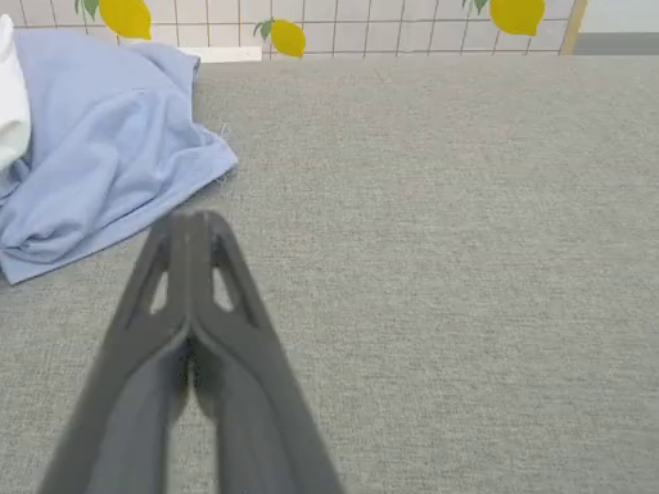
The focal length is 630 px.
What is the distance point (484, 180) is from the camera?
35.5cm

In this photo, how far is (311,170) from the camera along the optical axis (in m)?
0.353

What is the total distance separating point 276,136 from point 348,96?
2.86 inches

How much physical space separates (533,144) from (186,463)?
0.876 feet

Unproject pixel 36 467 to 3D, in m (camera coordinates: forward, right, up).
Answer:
(0.219, -0.106, -0.082)

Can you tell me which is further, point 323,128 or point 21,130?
point 323,128

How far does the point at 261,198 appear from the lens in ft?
1.084

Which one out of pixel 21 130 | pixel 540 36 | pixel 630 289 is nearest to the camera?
pixel 21 130

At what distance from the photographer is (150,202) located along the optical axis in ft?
1.031

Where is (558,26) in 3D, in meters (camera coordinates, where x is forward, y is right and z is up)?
(1.008, 0.335, 0.332)

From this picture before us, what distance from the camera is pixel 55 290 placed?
0.905ft

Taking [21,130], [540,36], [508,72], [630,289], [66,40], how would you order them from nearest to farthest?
[21,130], [630,289], [66,40], [508,72], [540,36]

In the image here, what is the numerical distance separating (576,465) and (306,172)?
0.598 ft

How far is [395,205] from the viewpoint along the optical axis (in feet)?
1.091

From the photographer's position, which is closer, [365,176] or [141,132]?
[141,132]

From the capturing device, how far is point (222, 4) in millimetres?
920

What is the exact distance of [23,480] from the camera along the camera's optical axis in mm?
215

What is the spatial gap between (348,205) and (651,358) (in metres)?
0.139

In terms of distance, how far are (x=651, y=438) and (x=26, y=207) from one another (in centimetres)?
26.5

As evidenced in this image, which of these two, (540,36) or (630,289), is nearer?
(630,289)

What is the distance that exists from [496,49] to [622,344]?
83.0 cm

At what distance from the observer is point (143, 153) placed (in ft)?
1.010

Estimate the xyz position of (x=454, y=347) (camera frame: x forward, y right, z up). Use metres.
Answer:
(0.273, 0.048, -0.039)
